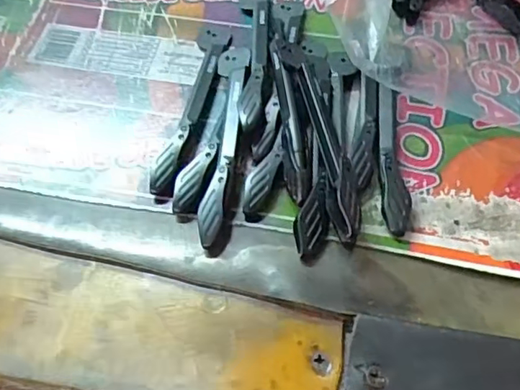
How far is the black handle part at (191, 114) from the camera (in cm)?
27.0
